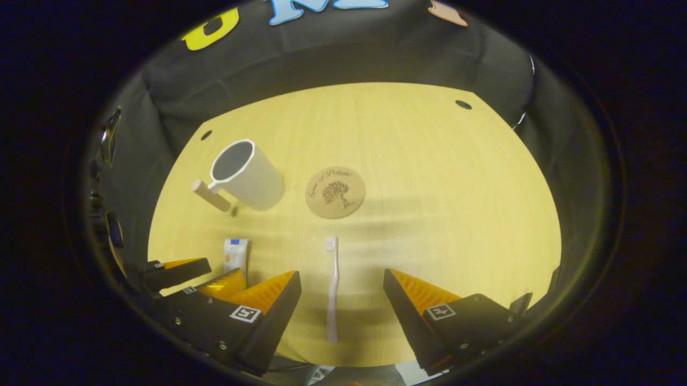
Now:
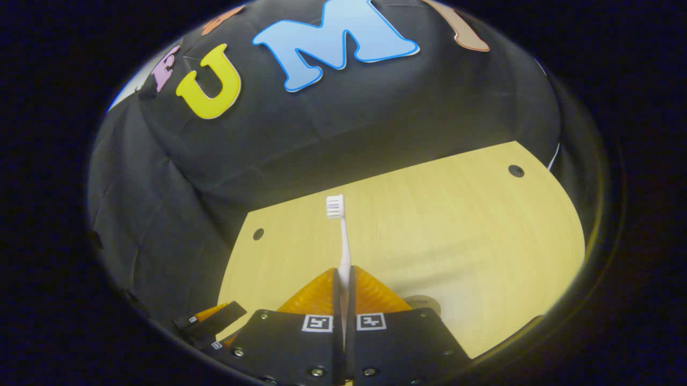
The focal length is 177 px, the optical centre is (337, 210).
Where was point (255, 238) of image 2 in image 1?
[202, 139]
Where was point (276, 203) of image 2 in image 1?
[231, 115]
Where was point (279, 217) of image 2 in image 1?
[230, 121]
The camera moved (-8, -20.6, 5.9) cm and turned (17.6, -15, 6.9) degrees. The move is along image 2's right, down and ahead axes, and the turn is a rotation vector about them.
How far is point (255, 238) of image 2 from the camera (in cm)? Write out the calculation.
In image 1: (202, 139)
Lens distortion: too large to triangulate
Depth ≈ 65.0 cm
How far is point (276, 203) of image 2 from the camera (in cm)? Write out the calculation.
In image 1: (231, 115)
Lens distortion: too large to triangulate
Depth ≈ 80.4 cm
